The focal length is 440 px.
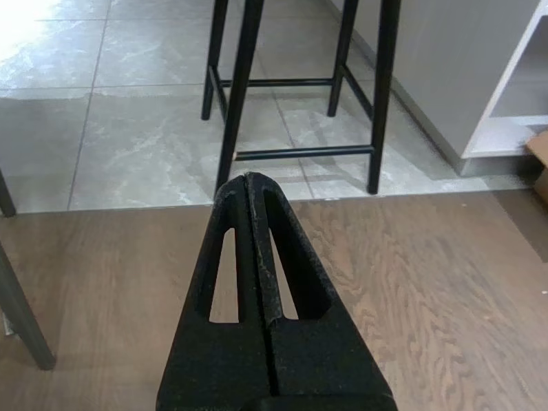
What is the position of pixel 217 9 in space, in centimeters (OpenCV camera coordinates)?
(-14.4, -49.0, 110.2)

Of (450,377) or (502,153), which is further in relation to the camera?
(502,153)

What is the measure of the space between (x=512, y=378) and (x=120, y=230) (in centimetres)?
83.0

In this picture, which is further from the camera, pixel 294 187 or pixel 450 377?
pixel 294 187

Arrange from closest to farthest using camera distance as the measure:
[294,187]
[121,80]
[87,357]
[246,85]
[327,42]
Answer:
[87,357]
[246,85]
[294,187]
[121,80]
[327,42]

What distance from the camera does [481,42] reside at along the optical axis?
107.5cm

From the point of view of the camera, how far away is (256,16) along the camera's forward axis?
848mm

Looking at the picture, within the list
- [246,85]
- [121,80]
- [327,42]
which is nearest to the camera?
[246,85]

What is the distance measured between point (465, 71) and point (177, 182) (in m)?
0.751

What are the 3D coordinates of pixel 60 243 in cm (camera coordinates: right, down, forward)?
(-47.9, 8.5, 94.2)

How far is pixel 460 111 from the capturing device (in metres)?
1.159

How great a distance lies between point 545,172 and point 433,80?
1.200ft

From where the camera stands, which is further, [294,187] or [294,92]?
[294,92]

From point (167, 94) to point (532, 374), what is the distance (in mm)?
1206

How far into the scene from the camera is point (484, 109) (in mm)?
1077

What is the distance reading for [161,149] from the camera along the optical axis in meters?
1.230

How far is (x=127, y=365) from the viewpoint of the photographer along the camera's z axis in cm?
77.2

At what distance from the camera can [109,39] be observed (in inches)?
66.90

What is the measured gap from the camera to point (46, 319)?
0.808 meters

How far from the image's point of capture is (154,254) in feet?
3.136

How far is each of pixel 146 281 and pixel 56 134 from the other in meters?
0.609

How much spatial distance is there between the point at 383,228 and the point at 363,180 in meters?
0.176

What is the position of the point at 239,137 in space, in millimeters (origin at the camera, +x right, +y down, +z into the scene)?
(-107, -201, 1312)
